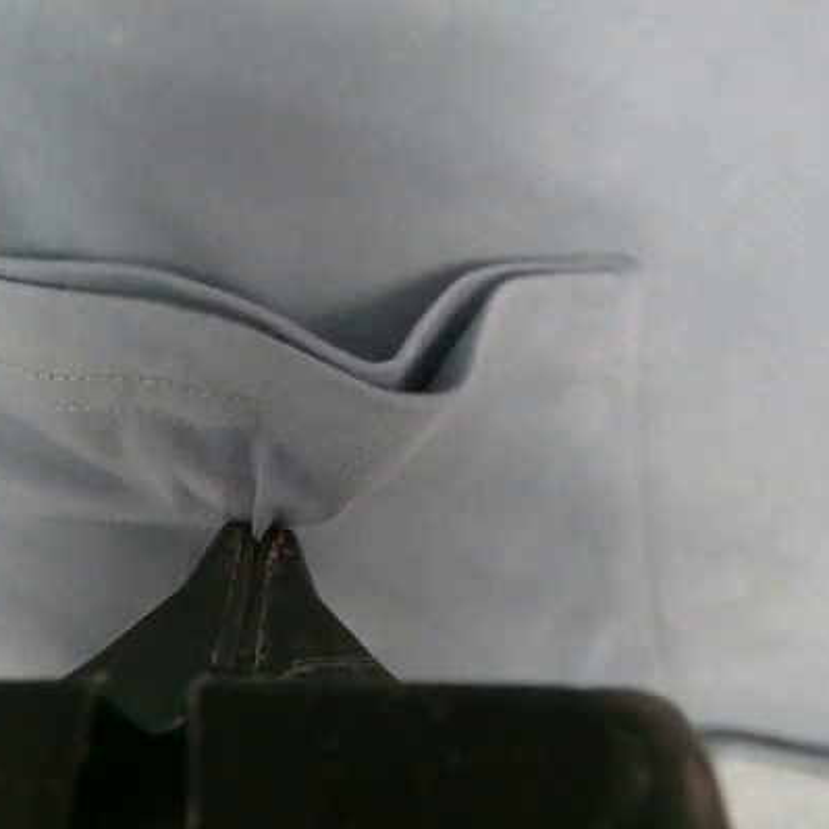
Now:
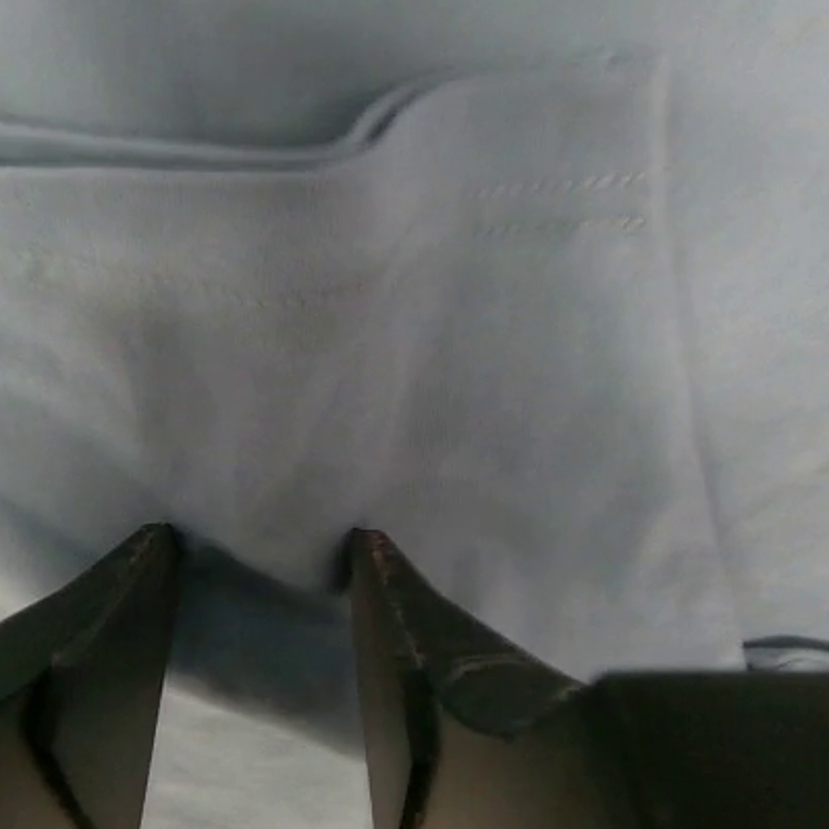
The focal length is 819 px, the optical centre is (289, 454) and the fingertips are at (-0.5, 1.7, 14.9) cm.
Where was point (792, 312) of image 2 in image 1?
[733, 464]
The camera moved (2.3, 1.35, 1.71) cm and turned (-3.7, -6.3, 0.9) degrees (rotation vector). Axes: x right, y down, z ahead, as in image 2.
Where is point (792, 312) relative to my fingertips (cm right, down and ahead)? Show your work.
Match in image 1: (733, 464)
Lens distortion: small
Corrected for the turn = (733, 464) rotated by (3.7, 6.3, -0.9) degrees = (858, 402)
Shift in y = 402 - 312 = 90 px
Pixels from centre = 402 - 454 = -52 px
Depth = (focal length * move down - pixels from centre * move ahead) / shift = (819 * 1.35 - (-52) * 1.71) / 90 = (1105.65 - (-88.92)) / 90 = 1194.57 / 90 = 13.3 cm
Right of the camera = (x - centre x) * depth / focal length = (792 - 289) * 13.3 / 819 = 8.2 cm
Down from the camera = (y - centre y) * depth / focal length = (312 - 454) * 13.3 / 819 = -2.3 cm
From the fingertips = (right, down, depth) - fingertips = (8.2, -2.3, 13.3) - (-0.5, 1.7, 14.9) = (8.7, -4.0, -1.6) cm
Would the fingertips close on that exact spot? no
